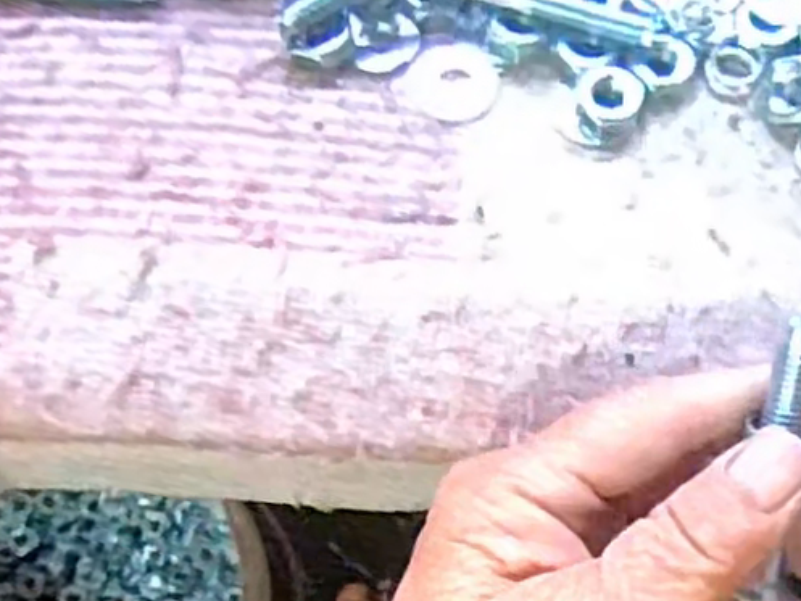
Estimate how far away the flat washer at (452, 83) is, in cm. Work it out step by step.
Edges: (391, 83), (501, 83)
Real span ~ 2.8 cm
Span in pixels = 501 - 391 = 110 px
Focal length ~ 1040 px
Distance = focal length * real span / span in pixels = 1040 * 2.8 / 110 = 26.5 cm
